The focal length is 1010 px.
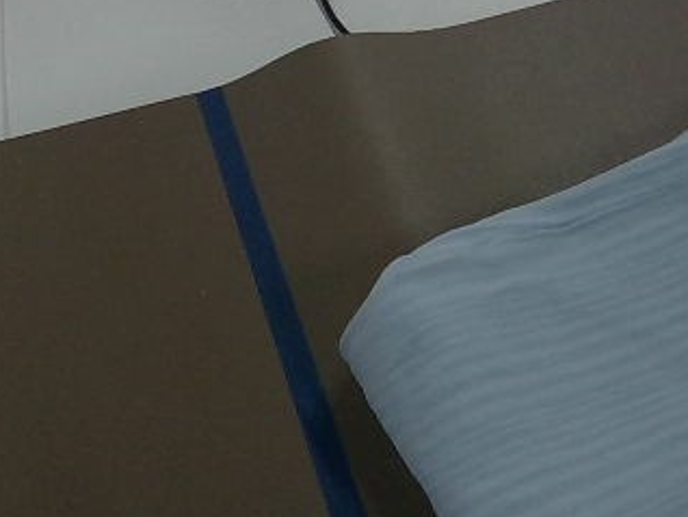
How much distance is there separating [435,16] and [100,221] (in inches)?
10.26

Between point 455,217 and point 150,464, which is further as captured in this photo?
point 455,217

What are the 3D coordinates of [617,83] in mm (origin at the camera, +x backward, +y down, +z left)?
(-384, -66, -103)

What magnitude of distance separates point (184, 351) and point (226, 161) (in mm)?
75

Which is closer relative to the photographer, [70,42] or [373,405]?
[373,405]

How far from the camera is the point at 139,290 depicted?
0.336 metres

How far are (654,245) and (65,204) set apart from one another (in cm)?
20.1

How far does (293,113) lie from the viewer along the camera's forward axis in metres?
0.369

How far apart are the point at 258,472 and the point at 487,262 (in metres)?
0.094

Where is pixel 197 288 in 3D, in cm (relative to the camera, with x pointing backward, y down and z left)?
(-33.7, 1.0, 4.9)

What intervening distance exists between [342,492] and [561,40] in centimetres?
19.6

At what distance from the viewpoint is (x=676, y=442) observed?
0.311 m

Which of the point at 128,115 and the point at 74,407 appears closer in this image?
the point at 74,407

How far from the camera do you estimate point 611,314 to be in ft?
1.057

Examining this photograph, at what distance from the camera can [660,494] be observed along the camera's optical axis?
0.302 metres

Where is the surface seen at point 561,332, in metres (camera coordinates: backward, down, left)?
(-0.313, 0.022, -0.065)

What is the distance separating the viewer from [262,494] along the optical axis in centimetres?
30.5

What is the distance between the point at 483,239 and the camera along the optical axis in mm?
318

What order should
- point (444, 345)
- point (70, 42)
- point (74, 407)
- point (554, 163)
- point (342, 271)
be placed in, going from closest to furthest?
1. point (444, 345)
2. point (74, 407)
3. point (342, 271)
4. point (554, 163)
5. point (70, 42)

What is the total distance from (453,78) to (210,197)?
0.340 ft

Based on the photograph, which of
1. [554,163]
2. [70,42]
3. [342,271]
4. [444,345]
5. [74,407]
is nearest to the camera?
[444,345]

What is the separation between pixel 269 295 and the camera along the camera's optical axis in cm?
33.6

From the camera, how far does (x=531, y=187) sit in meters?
0.361
